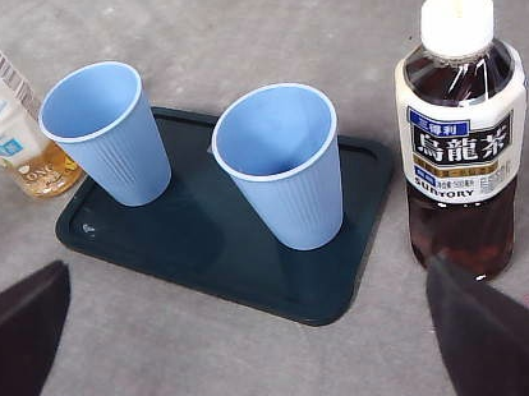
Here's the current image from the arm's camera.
**Question:** Hit the bottle at <460, 83> from its right side, as seen in the image: would it move toward the picture's middle?
**Answer:** Yes.

**Question:** If the bottle at <460, 83> were slid sideways to the nearer side edge of the photo, which edge would it reach, left or right?
**Answer:** Right.

**Question:** If this photo were printed and then turned round through a half circle, which side would the white cap at <458, 15> be on, left or right?
**Answer:** Left.

**Question:** Which of the bottle at <460, 83> or the white cap at <458, 15> leaves more empty space between itself and the top of the image?
**Answer:** The bottle.

